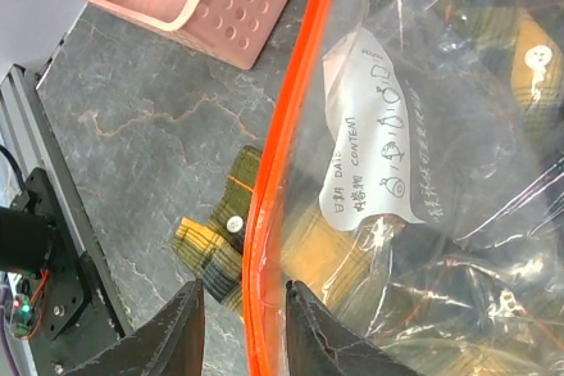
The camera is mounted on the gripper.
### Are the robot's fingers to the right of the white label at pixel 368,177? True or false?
false

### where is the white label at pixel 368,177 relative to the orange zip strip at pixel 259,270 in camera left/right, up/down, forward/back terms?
right by 0.051 m, up by 0.043 m and forward by 0.002 m

